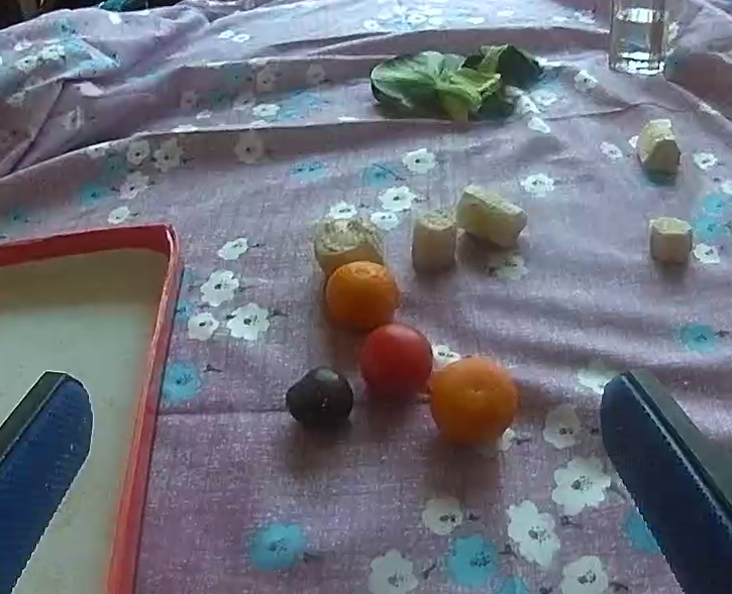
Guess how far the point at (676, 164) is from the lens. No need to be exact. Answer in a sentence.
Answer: The distance between the camera and the point at (676, 164) comes out to 15 inches.
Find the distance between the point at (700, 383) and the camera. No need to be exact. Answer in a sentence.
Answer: The depth of the point at (700, 383) is 10 inches.
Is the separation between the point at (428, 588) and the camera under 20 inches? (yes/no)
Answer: Yes
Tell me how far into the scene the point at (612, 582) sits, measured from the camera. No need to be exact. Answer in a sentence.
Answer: The distance between the lens and the point at (612, 582) is 8 inches.
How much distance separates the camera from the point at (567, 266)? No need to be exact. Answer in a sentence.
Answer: The depth at the point at (567, 266) is 13 inches.
